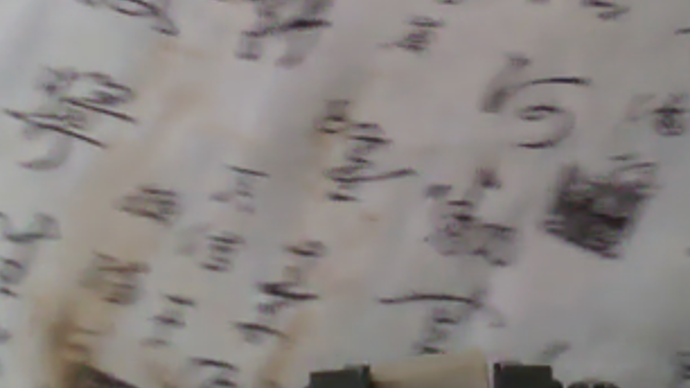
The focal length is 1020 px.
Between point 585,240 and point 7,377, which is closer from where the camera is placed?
point 585,240

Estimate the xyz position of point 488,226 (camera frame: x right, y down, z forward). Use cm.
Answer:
(5.4, 1.3, 38.4)

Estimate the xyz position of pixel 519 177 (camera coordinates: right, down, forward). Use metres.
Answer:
(0.066, -0.006, 0.382)

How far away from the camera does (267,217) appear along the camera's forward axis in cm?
39.3

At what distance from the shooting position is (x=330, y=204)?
1.281ft

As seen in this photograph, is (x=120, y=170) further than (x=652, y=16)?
Yes

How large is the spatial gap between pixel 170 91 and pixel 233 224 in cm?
5.6

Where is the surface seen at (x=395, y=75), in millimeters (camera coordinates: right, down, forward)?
(19, -45, 386)

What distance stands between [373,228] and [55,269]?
0.396 feet

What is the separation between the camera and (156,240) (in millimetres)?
398

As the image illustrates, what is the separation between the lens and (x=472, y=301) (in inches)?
15.17

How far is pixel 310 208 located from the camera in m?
0.39

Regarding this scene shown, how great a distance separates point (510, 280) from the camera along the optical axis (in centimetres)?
38.3

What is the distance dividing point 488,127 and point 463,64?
0.03 meters

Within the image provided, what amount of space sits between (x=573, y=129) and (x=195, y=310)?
15.8cm

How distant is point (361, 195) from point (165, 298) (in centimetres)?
8.3

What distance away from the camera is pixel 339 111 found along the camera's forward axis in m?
0.39

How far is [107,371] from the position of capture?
40.0cm

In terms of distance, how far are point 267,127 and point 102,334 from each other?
98 mm

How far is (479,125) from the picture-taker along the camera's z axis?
1.258ft
